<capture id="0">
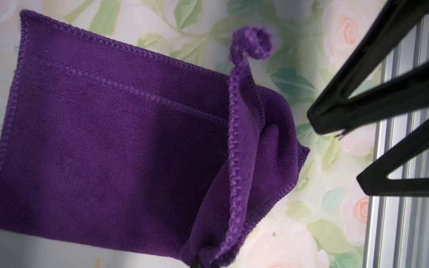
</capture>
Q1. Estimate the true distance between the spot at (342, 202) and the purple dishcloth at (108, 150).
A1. 24.3 cm

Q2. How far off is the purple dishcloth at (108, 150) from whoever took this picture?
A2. 14.3 cm

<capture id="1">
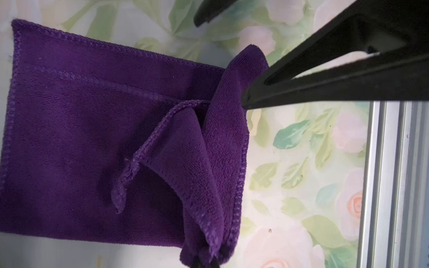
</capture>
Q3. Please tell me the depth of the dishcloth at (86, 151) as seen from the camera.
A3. 14.5 cm

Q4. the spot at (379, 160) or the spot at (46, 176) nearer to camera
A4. the spot at (46, 176)

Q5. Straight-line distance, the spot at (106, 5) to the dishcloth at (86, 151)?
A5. 11.9 cm

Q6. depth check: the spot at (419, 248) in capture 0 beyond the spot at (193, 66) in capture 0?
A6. yes

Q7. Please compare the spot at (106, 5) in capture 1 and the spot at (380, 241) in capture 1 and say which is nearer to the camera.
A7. the spot at (106, 5) in capture 1

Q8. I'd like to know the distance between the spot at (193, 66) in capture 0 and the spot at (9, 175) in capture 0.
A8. 16.6 cm

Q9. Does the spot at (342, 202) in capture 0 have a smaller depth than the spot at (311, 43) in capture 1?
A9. no

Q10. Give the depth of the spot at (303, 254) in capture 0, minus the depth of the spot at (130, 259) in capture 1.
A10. 3.3 cm

